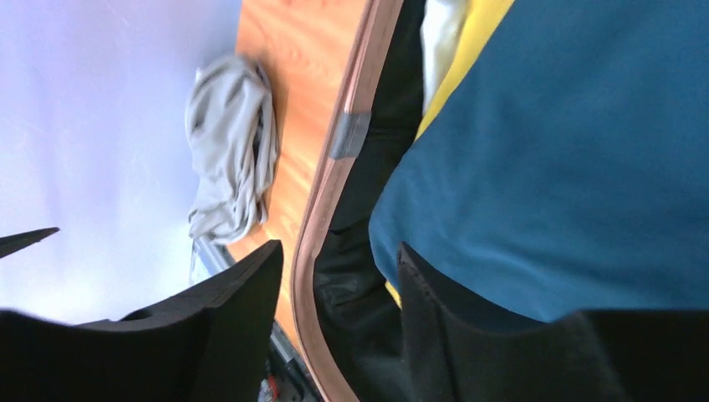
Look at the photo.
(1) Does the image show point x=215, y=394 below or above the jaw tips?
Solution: Below.
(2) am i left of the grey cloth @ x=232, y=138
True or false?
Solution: False.
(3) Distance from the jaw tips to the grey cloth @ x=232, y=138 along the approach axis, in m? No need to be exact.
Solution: 0.27 m.
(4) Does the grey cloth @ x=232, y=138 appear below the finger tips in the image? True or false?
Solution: False.
